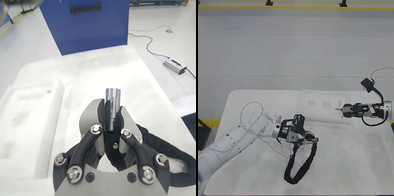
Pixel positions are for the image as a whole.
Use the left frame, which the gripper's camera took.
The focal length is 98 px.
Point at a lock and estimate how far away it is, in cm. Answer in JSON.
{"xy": [112, 114], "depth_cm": 10.9}
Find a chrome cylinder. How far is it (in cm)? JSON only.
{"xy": [113, 98], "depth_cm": 10.9}
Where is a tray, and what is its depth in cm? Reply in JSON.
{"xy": [28, 121], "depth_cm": 26.4}
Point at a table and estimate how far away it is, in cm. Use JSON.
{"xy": [142, 85], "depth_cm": 35.7}
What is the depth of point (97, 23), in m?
0.466
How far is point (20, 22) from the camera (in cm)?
311.3
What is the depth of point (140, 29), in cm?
202.4
